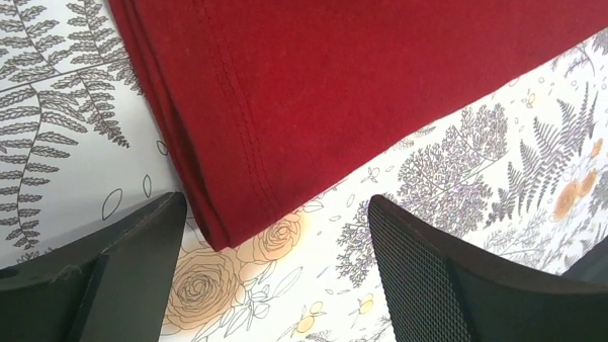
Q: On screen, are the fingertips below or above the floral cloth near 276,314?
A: above
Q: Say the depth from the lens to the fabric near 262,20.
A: 14.3cm
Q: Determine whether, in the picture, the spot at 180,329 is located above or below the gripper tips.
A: below
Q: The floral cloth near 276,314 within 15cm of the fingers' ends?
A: yes
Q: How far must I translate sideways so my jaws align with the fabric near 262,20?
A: left 0.4cm
